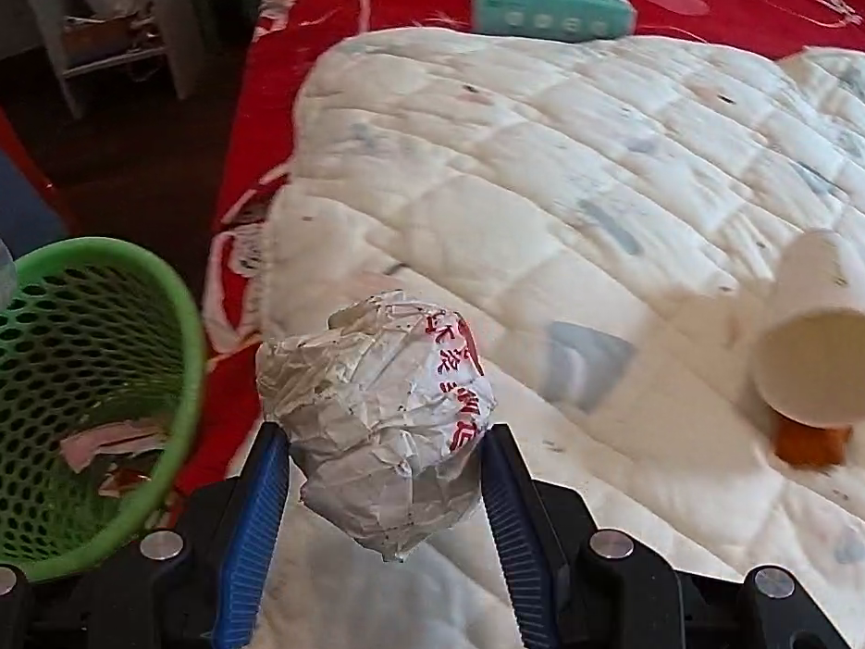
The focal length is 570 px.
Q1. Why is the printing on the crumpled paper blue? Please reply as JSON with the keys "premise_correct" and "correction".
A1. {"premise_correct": false, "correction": "The printing on the crumpled paper is red, not blue."}

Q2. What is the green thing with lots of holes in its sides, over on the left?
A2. A plastic basket

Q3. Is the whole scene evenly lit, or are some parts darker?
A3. The quilted surface is fairly bright, while the upper left corner is quite dark.

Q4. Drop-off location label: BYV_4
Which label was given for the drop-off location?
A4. BYV_4

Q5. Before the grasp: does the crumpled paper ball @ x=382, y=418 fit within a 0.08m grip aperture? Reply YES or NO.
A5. YES

